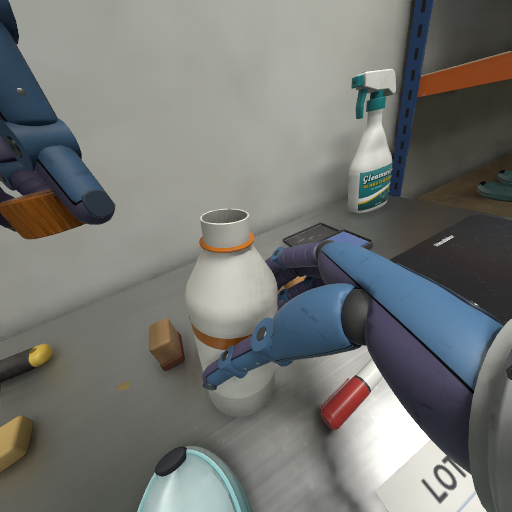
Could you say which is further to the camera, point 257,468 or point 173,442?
point 173,442

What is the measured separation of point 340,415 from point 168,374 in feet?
0.654

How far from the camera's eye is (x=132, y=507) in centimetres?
16.6

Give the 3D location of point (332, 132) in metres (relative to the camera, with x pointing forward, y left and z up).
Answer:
(0.504, -0.188, 0.304)

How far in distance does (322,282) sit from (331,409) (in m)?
0.110

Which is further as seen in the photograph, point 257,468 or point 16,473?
point 16,473

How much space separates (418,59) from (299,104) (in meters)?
0.310

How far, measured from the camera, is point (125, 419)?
22.3cm

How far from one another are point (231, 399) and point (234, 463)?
5.3 cm

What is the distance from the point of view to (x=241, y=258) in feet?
0.436

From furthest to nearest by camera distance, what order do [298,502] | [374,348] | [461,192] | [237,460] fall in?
[461,192] → [237,460] → [298,502] → [374,348]

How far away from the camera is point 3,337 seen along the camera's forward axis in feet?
1.288

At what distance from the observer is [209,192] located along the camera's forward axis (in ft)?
1.446

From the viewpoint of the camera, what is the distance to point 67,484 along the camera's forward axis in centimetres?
18.7

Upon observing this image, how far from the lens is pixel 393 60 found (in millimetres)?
492

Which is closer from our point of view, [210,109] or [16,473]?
[16,473]

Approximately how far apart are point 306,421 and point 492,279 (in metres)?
0.279

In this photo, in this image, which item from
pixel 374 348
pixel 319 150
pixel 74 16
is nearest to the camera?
pixel 374 348

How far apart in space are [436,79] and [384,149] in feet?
0.707

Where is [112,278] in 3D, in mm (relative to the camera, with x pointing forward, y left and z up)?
(431, 302, -47)

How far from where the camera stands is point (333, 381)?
0.211 metres

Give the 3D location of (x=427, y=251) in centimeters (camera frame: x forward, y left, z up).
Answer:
(31.5, -26.4, 0.7)

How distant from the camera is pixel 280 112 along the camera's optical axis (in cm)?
43.3
